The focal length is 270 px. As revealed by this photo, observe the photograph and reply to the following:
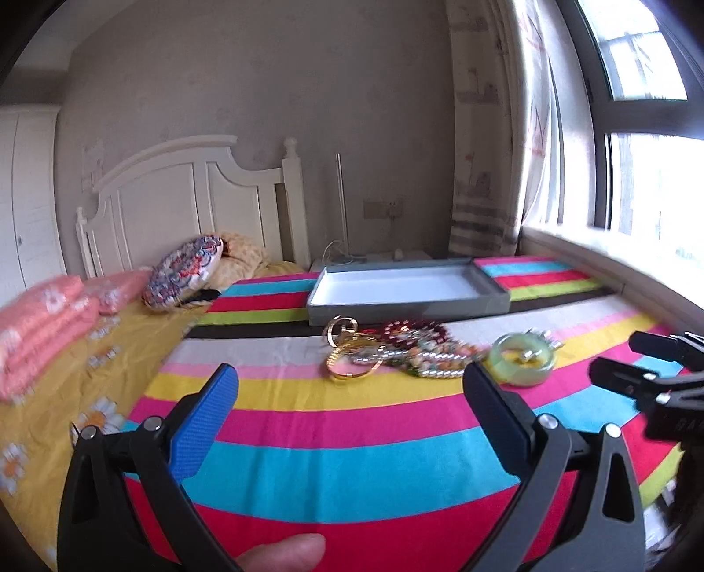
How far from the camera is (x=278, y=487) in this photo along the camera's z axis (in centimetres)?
15.7

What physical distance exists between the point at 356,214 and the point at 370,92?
579 mm

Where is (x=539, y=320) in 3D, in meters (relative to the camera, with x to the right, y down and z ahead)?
(0.278, 0.045, 0.331)

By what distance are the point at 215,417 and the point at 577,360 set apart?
1.177 feet

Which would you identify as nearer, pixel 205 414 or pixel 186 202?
pixel 205 414

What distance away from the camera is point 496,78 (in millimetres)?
657

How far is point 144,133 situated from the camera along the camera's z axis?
94.9cm

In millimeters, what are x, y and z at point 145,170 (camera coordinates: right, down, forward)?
(-1056, -615, 997)

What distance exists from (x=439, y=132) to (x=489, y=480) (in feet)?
4.193

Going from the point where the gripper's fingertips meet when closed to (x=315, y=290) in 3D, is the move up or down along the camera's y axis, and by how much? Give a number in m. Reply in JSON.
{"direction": "up", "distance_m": 0.033}

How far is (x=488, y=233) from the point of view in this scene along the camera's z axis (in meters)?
0.876

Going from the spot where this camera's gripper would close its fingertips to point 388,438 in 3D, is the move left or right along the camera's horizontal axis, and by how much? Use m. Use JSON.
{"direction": "right", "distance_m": 0.030}

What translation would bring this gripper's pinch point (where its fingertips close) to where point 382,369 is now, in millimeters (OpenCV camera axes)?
(33, 51, 151)

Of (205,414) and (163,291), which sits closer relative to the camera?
(205,414)

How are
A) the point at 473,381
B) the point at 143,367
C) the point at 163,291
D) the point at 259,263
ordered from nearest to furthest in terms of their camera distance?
the point at 473,381 → the point at 143,367 → the point at 163,291 → the point at 259,263

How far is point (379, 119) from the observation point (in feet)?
3.360

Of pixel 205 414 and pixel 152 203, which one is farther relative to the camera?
pixel 152 203

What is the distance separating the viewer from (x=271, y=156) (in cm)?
106.9

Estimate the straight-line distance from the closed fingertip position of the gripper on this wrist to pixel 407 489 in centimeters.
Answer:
11.5

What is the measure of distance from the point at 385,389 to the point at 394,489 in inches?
4.36

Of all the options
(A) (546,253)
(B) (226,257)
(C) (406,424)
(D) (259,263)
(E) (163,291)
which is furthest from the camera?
(D) (259,263)

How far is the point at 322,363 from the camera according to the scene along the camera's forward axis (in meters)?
0.300

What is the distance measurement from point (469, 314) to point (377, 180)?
3.063ft

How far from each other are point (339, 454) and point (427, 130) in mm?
1256

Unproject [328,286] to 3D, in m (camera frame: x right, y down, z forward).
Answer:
(-0.042, -0.006, 0.486)

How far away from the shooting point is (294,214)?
1134mm

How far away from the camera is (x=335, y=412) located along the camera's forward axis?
0.231 metres
